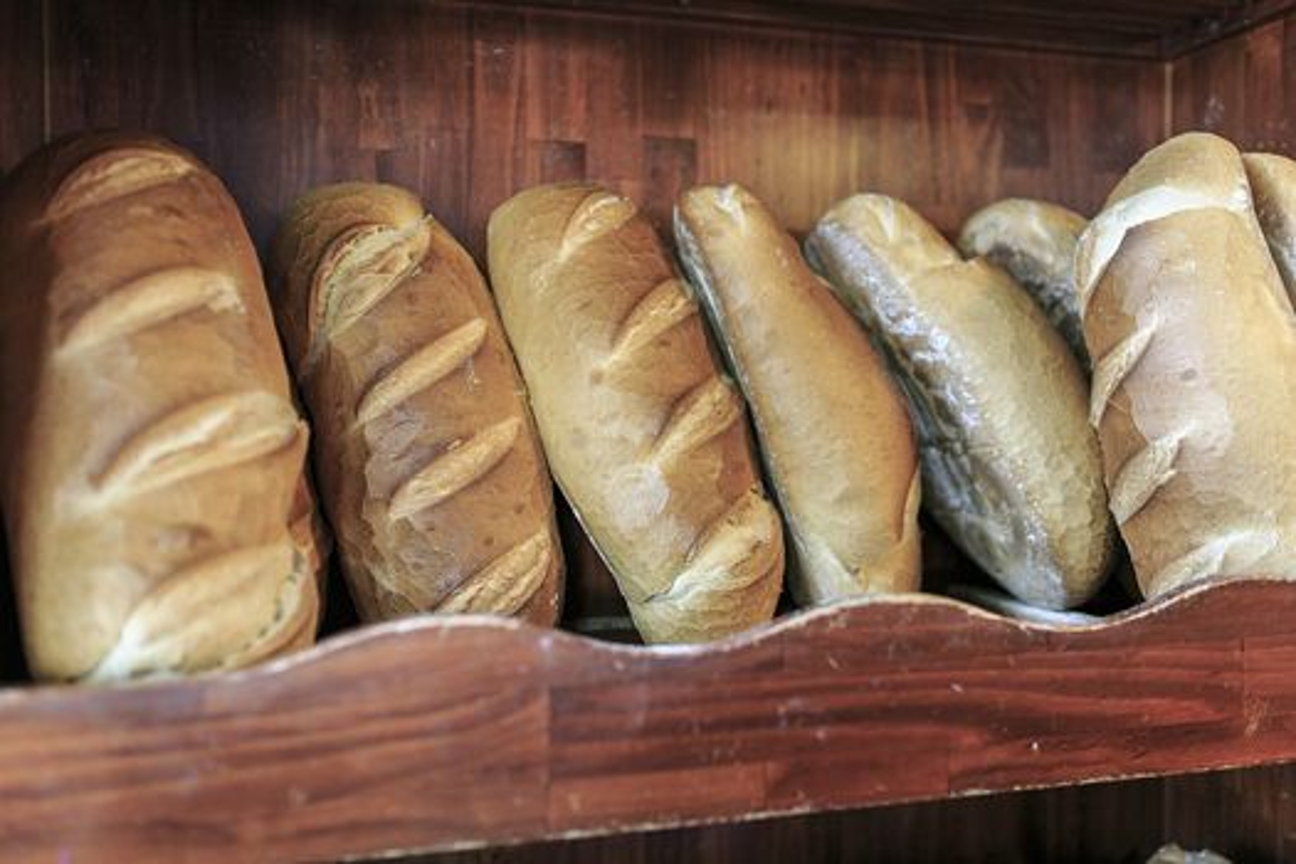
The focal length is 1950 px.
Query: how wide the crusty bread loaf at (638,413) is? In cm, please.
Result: The crusty bread loaf at (638,413): about 10.5 cm.
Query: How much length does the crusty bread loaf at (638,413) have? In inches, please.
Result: Looks like 10.6 in.
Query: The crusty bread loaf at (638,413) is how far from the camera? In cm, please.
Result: It's about 107.8 cm away.
